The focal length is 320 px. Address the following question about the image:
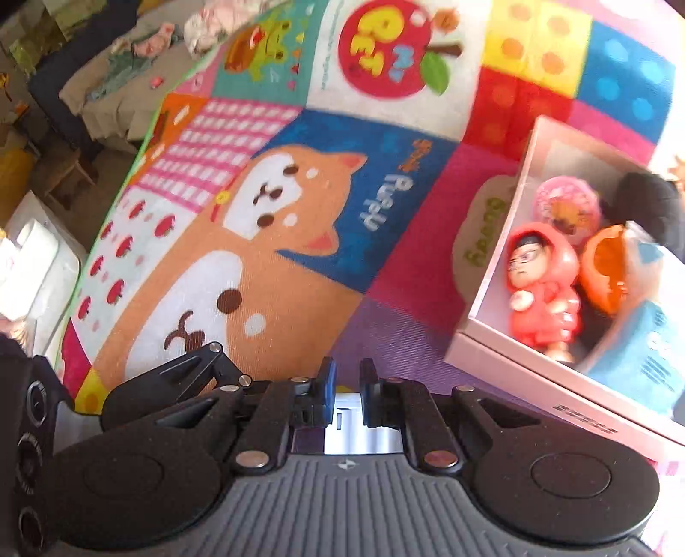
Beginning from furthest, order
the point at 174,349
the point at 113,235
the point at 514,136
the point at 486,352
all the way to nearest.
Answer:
the point at 113,235
the point at 514,136
the point at 174,349
the point at 486,352

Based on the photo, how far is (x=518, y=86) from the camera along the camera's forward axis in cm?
23.1

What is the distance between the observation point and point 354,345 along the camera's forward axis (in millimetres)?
211

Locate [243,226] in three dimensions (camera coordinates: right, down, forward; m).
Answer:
(-0.094, -0.057, 0.278)

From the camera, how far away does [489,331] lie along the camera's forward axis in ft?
0.444

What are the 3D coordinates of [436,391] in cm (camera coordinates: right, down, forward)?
(5.7, 6.4, 18.8)

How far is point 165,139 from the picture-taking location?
1.353 ft

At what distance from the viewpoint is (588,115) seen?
0.666 ft

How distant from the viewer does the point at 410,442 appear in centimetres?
6.3

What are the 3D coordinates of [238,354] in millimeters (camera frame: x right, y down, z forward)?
(-79, 48, 222)

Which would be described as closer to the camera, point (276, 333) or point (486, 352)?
point (486, 352)

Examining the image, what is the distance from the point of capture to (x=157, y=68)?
91.6cm

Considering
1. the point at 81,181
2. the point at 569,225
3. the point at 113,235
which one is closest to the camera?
the point at 569,225

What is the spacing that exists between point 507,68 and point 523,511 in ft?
1.109

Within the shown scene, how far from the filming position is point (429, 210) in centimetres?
25.3

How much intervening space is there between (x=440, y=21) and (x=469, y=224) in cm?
22.1

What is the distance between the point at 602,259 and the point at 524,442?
0.165m

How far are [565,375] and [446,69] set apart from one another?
300mm

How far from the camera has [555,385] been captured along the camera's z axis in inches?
5.28

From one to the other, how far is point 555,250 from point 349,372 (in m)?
0.152

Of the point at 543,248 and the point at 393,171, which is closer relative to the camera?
the point at 543,248

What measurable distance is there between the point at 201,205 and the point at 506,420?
1.082ft

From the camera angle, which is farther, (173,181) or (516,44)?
(173,181)
